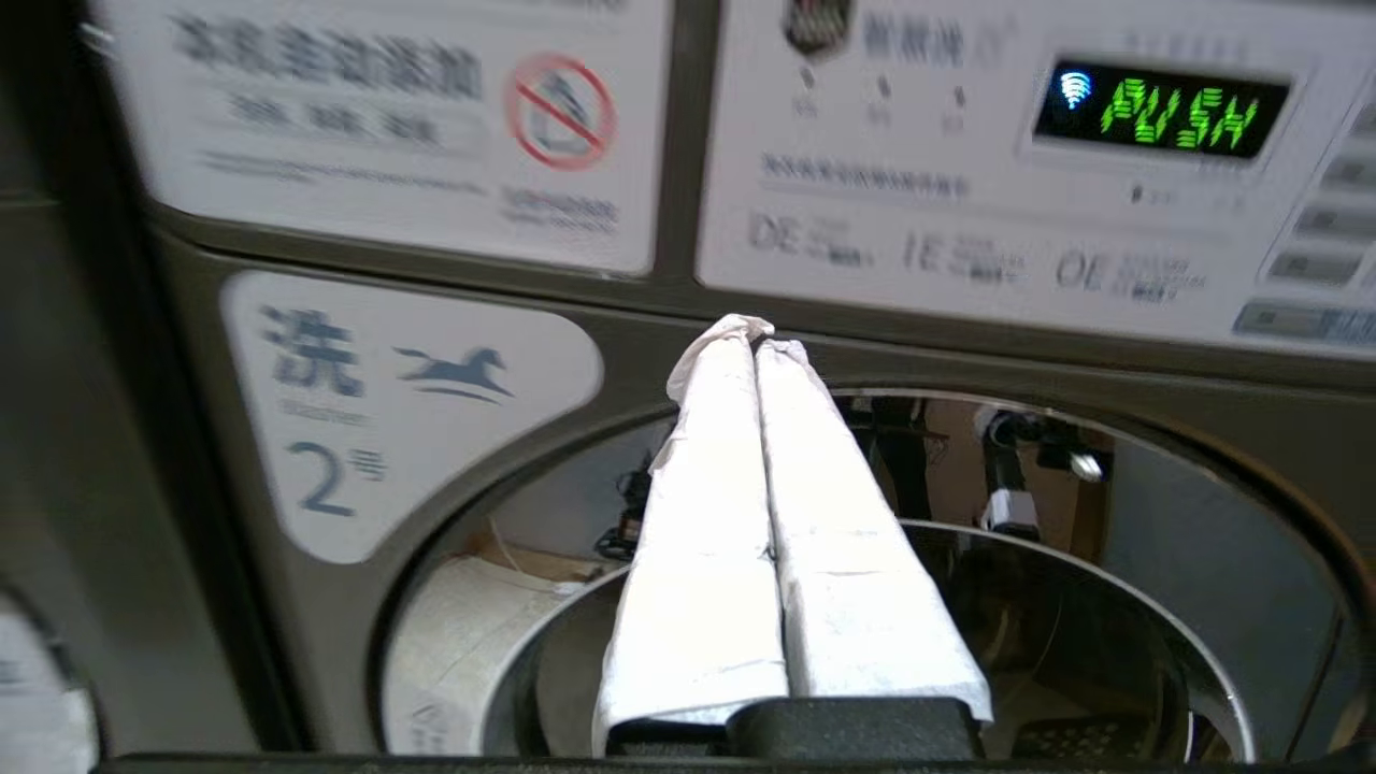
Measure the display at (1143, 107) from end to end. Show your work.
Real size ≈ 6.9 cm
Opposite edges: (1045, 97), (1274, 122)
Apparent size = √((1274 − 1045)² + (122 − 97)²) = 230 px
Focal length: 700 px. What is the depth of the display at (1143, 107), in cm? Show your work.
Distance from the camera = focal length × real size / apparent size = 700 × 6.9 / 230 = 21.0 cm
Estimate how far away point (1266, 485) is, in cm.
30.1
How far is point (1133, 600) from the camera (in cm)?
34.5
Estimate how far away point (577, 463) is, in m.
0.31
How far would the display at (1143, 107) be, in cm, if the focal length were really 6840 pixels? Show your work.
Distance from the camera = focal length × real size / apparent size = 6840 × 6.9 / 230 = 205.2 cm
